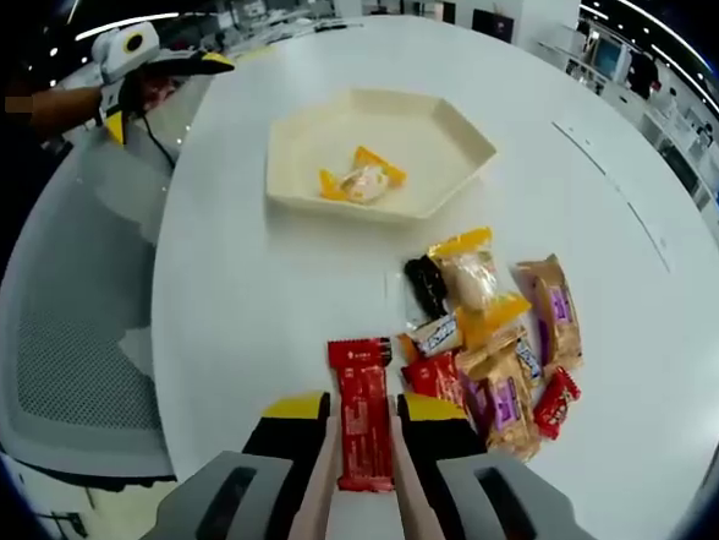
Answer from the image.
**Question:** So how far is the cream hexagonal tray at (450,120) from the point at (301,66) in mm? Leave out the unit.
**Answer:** 429

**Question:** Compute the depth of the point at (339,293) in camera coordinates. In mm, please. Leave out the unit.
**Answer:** 176

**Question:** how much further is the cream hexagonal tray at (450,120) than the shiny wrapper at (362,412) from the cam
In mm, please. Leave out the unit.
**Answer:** 112

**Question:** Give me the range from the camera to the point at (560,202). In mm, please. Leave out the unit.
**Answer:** 202

